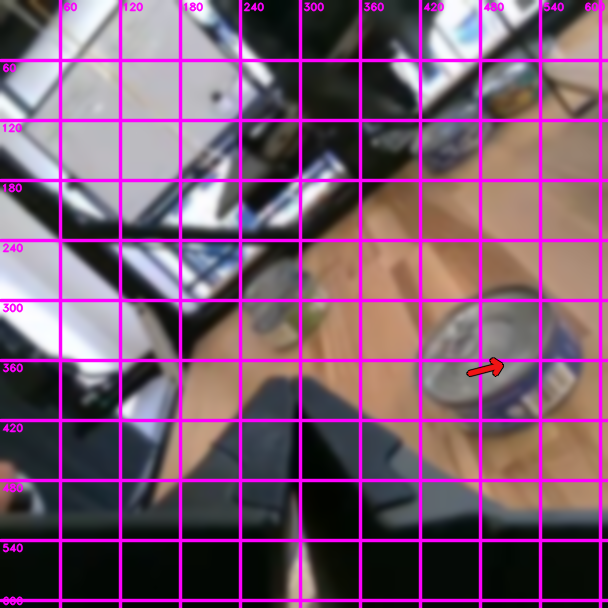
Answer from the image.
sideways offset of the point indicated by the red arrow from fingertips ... right 0.123 meters
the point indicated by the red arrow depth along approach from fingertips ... 0.161 meters
